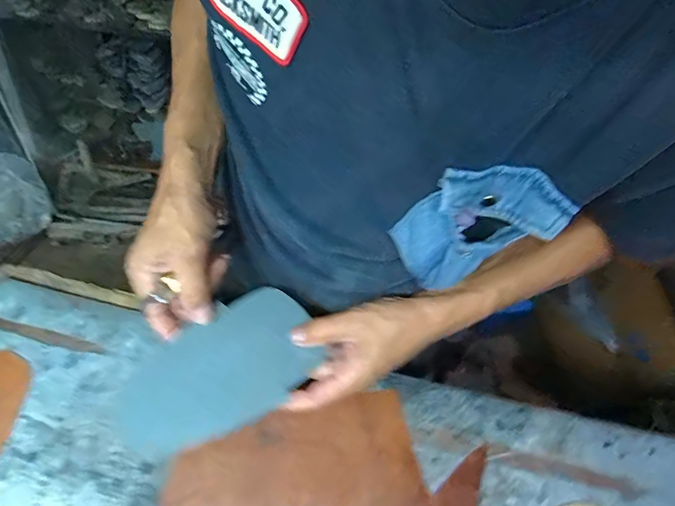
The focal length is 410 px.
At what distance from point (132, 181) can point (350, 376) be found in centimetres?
161.0

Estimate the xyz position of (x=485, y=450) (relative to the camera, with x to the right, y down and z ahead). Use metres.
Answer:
(0.138, 0.183, 0.379)

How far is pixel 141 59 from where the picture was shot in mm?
1343

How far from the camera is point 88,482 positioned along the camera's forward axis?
1.128ft

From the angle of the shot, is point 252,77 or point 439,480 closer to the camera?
point 252,77

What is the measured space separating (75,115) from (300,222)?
63.49 inches

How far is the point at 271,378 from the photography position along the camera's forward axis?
347 mm

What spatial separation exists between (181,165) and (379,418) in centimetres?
29.4

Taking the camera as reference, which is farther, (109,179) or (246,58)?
(109,179)

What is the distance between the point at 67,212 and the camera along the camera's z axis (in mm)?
1570

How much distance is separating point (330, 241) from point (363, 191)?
0.071 meters

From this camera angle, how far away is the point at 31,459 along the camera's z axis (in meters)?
0.351

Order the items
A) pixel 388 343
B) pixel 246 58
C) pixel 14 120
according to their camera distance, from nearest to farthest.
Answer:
pixel 246 58
pixel 388 343
pixel 14 120

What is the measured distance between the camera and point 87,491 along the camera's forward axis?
34.0 cm

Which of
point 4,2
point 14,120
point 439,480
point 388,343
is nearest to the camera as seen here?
point 388,343

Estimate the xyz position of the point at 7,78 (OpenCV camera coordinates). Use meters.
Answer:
(-1.066, -0.565, 1.318)

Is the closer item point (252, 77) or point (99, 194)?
point (252, 77)

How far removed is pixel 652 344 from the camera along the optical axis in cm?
100.9

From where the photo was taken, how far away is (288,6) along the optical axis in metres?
0.215

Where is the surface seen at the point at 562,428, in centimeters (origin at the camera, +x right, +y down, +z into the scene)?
(21.6, 16.9, 39.2)

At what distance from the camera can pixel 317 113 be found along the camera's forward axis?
25.8 cm

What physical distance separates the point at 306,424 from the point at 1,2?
154.4 centimetres

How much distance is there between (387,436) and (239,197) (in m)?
0.265
